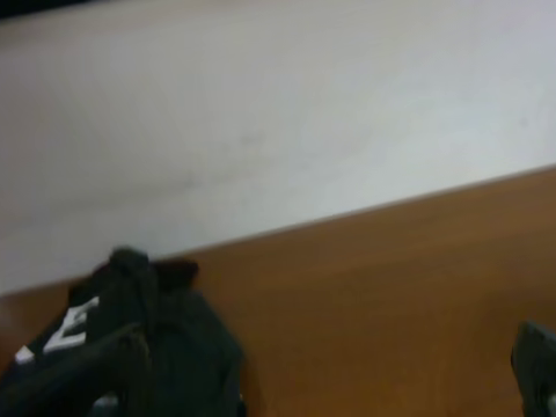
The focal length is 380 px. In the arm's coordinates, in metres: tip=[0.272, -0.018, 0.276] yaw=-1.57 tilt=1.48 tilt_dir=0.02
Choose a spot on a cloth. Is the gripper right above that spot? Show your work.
Cloth: at (136, 355)
Where the gripper would land: below the picture
Error right in the picture: about -0.046 m
Error up in the picture: about -0.006 m, ignoring height (the point only appears above the landing spot because of the viewpoint)
Picture right, in the arm's axes = (cos(yaw), sin(yaw)) = (cos(-1.57), sin(-1.57)) = (0.001, -1.000)
Picture up, in the arm's axes = (-sin(yaw), cos(yaw)) = (1.000, 0.001)
Move = error right * picture right + error up * picture up = -0.046 * (0.001, -1.000) + (-0.006) * (1.000, 0.001) = (-0.006, 0.046) m
Goal = tip + move = (0.272, -0.018) + (-0.006, 0.046) = (0.266, 0.028) m
Distance to move = sqrt((-0.006)^2 + 0.046^2) = 0.046 m
Lined up (within 0.02 m)? 0.046 >= 0.02, so no
